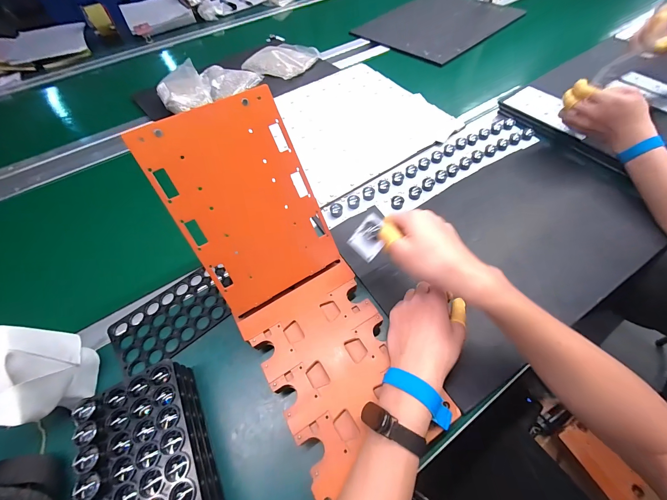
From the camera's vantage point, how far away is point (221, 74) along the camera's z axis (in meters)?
0.747

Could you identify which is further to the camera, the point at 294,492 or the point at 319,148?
the point at 319,148

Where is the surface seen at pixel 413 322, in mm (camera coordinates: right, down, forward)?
(92, 83, 321)

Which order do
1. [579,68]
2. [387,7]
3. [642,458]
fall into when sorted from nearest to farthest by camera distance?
[642,458]
[579,68]
[387,7]

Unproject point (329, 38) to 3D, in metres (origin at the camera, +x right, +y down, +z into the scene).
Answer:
(-0.018, -0.878, 1.167)

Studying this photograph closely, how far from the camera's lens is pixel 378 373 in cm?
32.8

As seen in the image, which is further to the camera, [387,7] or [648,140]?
[387,7]

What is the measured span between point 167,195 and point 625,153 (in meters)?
0.690

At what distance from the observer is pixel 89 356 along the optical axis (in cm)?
35.8

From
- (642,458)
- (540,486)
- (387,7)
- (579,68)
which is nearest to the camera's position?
(642,458)

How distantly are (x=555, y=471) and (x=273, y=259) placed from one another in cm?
83.3

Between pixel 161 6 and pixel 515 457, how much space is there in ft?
6.042

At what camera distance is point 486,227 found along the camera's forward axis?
46.9cm

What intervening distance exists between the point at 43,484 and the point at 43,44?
4.527 feet

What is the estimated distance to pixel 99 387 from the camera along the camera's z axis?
36.8cm

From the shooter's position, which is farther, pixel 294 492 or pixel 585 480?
pixel 585 480

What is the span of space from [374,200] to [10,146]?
1.471 metres

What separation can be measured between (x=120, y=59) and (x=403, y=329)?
3.984 feet

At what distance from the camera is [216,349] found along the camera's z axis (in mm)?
382

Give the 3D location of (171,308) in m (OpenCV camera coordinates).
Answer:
(-0.241, 0.088, 0.418)

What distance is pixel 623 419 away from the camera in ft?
0.859

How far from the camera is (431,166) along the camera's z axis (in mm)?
542

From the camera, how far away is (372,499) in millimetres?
231
